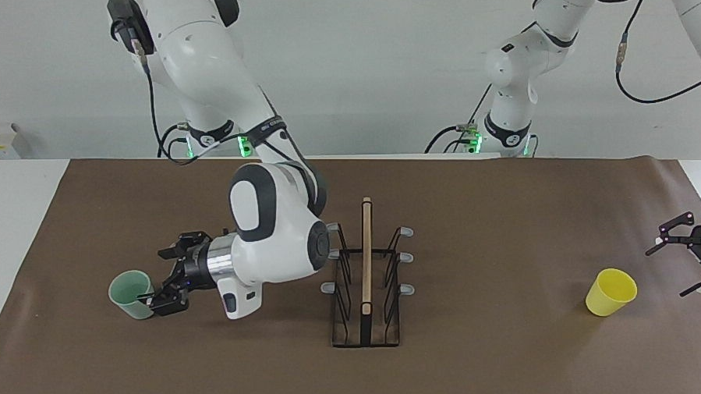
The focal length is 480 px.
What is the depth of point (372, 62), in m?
1.726
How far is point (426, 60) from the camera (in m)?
1.719
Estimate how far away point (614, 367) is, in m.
0.924
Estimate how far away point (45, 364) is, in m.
0.907
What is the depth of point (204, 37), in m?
0.685
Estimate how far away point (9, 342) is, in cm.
92.9
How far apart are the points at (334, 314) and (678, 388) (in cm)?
67.2
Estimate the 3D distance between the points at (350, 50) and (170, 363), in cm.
123.9
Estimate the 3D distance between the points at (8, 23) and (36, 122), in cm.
40.5
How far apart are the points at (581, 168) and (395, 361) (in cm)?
72.7
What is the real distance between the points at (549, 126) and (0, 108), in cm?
214.3
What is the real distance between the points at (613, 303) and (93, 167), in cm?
124.5
